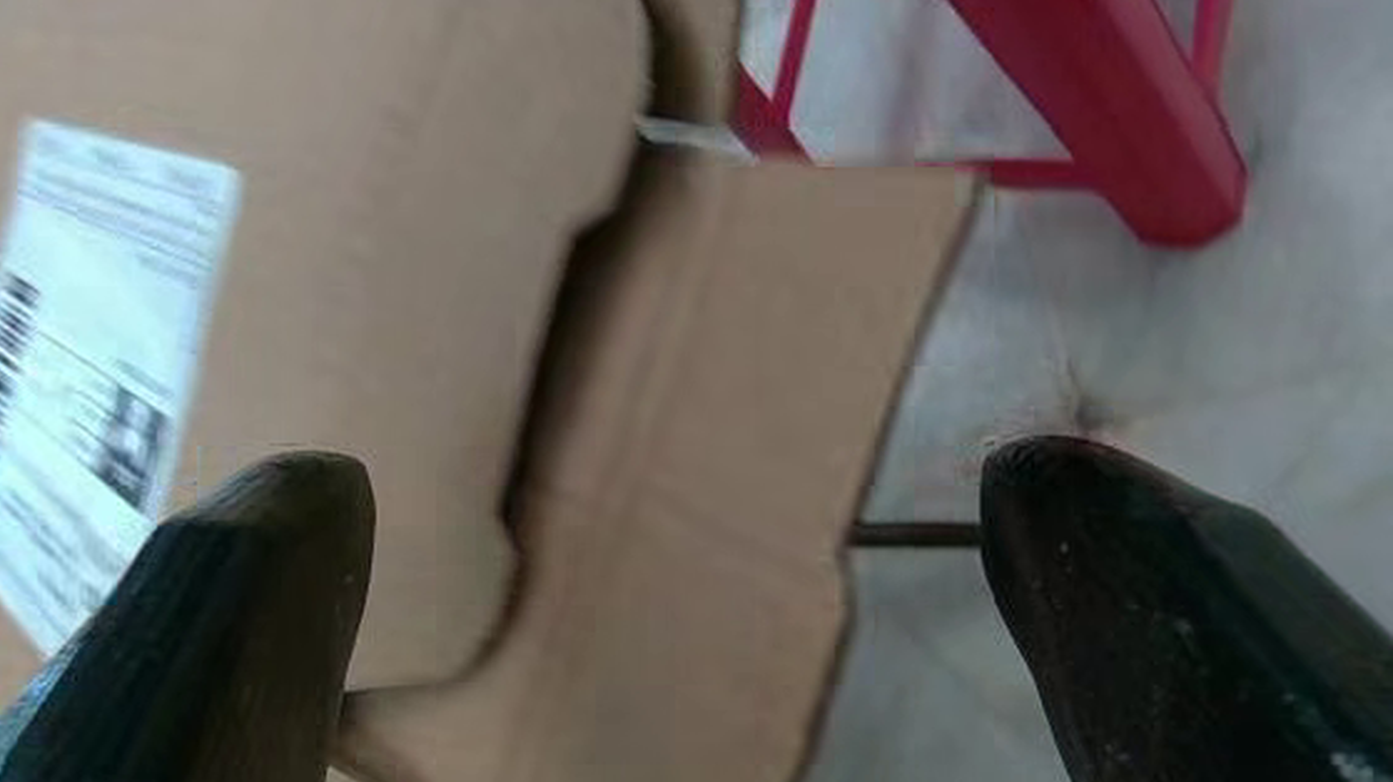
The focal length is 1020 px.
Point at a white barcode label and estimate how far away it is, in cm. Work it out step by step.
Location: (83, 367)
Edge pixels: (21, 622), (137, 146)
Size in the image = √((137 − 21)² + (622 − 146)²) = 490 px
Real size ≈ 8.7 cm
Depth = focal length × real size / size in the image = 1020 × 8.7 / 490 = 18.1 cm
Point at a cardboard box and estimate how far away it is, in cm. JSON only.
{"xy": [422, 108], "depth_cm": 13.5}
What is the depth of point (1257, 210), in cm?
77.4
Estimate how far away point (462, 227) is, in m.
0.128
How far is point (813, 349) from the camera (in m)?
0.102
